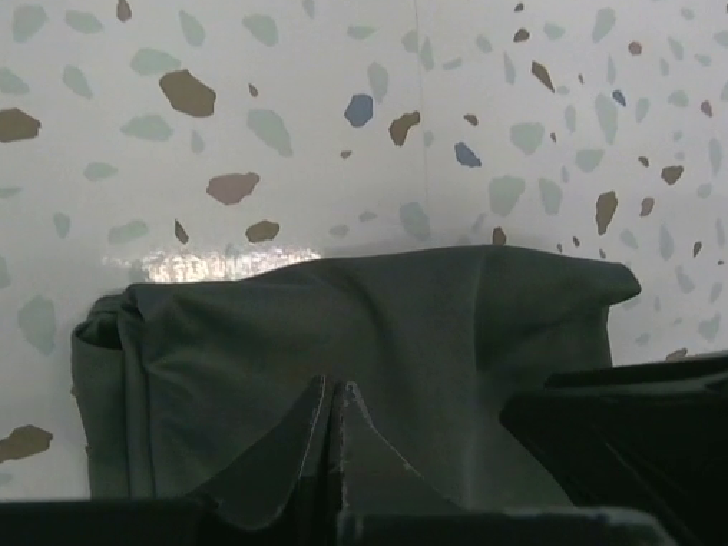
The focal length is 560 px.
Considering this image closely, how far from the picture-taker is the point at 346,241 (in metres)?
0.24

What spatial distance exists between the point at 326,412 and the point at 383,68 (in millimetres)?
179

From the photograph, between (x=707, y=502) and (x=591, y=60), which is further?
(x=591, y=60)

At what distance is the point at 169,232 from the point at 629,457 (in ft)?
0.57

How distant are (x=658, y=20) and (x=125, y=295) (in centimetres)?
32.0

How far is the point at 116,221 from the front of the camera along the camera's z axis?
0.20 metres

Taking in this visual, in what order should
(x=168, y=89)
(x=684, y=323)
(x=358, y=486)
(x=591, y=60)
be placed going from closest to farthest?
(x=358, y=486)
(x=168, y=89)
(x=591, y=60)
(x=684, y=323)

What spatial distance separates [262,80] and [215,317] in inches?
3.89

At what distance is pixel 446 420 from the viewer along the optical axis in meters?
0.23

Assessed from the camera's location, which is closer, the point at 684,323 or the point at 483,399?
the point at 483,399

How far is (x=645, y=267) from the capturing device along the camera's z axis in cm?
31.1

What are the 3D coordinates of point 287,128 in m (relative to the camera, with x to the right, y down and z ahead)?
(-0.031, -0.058, 0.229)

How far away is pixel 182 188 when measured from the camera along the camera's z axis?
0.21m

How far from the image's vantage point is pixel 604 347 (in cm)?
26.1

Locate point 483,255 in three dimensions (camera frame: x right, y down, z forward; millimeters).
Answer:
(51, -7, 237)

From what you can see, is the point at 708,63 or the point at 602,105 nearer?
the point at 602,105

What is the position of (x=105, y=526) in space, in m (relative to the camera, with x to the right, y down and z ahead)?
(-0.015, 0.015, 0.032)

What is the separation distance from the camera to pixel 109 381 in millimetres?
179

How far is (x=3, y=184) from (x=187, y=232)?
0.06 metres

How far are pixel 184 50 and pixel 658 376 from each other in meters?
0.20

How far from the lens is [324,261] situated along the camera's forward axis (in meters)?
0.22

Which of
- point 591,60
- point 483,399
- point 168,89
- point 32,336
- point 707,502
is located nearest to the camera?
point 707,502

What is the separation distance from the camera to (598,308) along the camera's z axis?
25.3 centimetres
